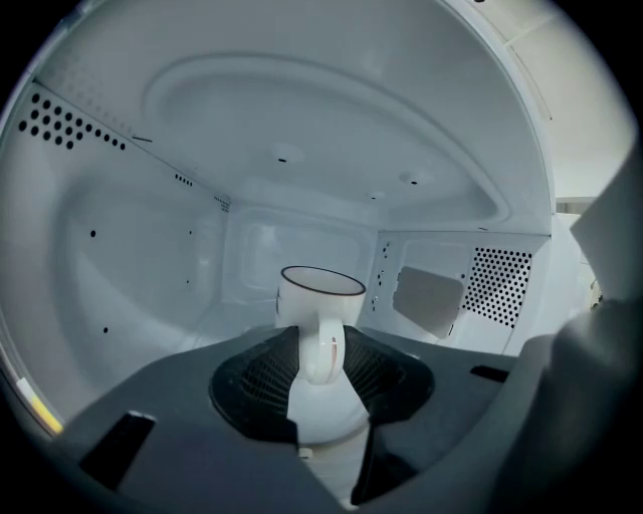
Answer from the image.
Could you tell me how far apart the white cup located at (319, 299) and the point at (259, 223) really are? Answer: Looks like 7.4 in.
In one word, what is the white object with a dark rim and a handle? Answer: Mug
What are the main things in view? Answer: White mug, microwave interior, black gripper fingers
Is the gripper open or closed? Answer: The gripper is open.
